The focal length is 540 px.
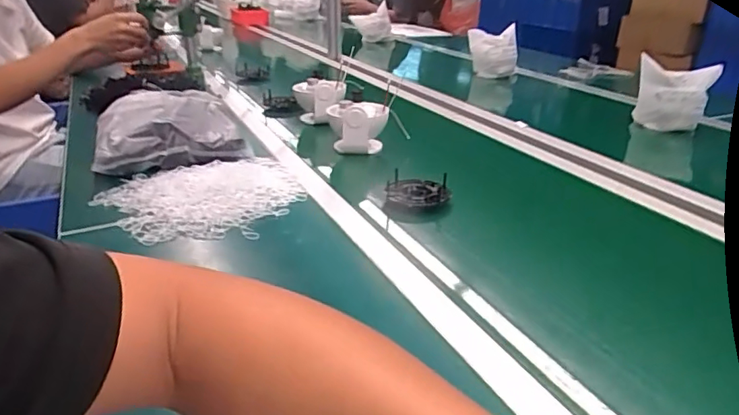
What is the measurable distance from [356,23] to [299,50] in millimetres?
307

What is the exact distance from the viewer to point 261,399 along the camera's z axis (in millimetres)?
273

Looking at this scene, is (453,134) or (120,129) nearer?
(120,129)

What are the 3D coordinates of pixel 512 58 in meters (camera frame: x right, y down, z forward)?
(0.430, -0.451, 1.610)

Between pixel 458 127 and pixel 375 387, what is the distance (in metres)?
0.975

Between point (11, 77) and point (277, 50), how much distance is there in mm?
1450

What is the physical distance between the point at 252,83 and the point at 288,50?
2.811 feet

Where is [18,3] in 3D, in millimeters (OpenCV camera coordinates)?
(-904, -528, 1394)

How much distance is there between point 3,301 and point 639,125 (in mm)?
1242

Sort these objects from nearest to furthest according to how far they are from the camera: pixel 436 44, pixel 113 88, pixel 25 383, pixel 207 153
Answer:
pixel 25 383 → pixel 207 153 → pixel 113 88 → pixel 436 44

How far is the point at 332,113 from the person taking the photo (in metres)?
0.998

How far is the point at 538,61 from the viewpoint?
233.1 cm

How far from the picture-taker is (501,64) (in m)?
1.635

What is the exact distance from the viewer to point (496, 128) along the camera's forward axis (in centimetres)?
120.9

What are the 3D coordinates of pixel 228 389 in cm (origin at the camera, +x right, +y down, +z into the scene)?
(-7.3, 9.4, 27.9)

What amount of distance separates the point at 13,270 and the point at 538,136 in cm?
105.3

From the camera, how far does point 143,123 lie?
0.918 meters

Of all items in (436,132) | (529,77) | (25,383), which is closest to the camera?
(25,383)

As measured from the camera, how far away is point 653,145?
3.929 feet

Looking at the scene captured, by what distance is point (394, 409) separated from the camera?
248 millimetres

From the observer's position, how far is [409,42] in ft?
7.999

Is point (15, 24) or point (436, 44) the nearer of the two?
point (15, 24)
